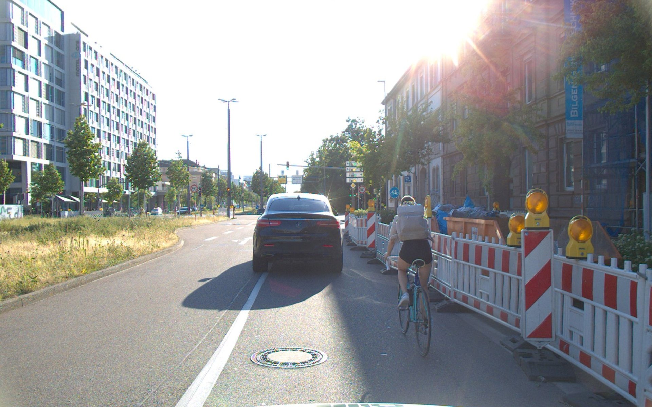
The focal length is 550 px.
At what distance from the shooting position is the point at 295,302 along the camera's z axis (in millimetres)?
8538

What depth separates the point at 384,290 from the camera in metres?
9.79

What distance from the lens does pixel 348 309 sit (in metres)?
8.07

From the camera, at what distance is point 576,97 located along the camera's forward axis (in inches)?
621

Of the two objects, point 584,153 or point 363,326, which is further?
point 584,153

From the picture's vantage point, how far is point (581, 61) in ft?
34.8

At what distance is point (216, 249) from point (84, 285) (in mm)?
8571

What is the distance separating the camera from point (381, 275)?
11940mm

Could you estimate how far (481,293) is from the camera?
7.28 m

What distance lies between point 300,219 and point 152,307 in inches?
155

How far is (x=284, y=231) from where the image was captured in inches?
442

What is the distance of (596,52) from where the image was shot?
327 inches

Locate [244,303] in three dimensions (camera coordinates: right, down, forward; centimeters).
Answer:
(-133, 151, 842)

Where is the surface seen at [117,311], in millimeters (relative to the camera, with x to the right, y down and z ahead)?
(-3003, 1490, 7707)

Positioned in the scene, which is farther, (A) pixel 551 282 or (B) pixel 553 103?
(B) pixel 553 103

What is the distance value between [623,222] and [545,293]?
10.1 m

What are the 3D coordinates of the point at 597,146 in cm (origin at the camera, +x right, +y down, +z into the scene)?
(734, -140, 1508)

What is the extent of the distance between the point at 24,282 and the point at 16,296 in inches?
33.2

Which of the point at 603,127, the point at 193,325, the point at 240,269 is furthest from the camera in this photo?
the point at 603,127

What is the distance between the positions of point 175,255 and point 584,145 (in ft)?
39.8

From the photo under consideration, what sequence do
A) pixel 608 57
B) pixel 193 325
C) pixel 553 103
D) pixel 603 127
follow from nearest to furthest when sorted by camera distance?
pixel 193 325, pixel 608 57, pixel 603 127, pixel 553 103

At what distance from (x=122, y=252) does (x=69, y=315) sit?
7.53 meters
